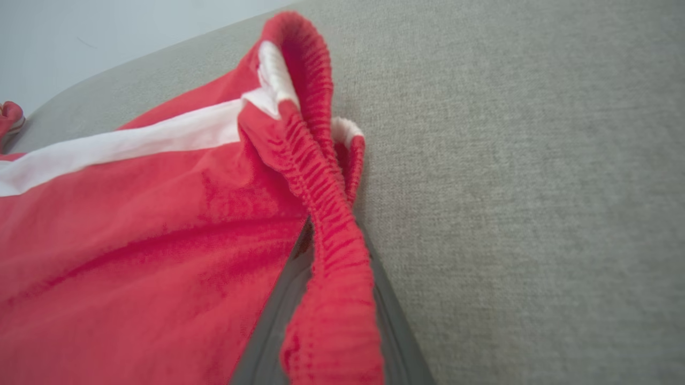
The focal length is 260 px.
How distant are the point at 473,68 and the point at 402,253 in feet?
0.324

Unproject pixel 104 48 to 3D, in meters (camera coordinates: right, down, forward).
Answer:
(-0.547, -0.372, 0.554)

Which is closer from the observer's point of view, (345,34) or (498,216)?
(498,216)

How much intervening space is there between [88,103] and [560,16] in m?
0.392

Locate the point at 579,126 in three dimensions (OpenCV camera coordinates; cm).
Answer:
(8.7, -3.2, 9.4)

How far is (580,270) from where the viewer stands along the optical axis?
0.075 metres

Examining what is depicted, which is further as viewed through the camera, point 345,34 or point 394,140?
point 345,34

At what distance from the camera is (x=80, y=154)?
0.467 feet

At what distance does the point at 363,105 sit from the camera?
0.439 feet

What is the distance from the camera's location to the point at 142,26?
508 millimetres

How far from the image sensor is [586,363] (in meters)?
0.066

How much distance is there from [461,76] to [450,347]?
0.119 meters

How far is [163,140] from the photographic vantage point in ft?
0.445

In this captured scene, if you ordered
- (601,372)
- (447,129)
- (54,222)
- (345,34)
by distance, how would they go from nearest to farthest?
1. (601,372)
2. (447,129)
3. (54,222)
4. (345,34)

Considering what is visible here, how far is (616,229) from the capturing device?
0.077 metres

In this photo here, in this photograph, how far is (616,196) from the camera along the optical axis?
8.1cm

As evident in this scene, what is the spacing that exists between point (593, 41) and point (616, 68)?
0.020 meters

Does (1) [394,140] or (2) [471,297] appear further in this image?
(1) [394,140]

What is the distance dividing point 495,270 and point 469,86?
0.085 metres

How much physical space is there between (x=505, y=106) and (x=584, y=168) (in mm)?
39

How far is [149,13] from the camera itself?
0.485 m

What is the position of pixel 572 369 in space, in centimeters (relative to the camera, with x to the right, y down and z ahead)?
(6.1, 4.2, 6.7)

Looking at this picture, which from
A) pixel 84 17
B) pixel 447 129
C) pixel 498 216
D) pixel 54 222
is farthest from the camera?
pixel 84 17
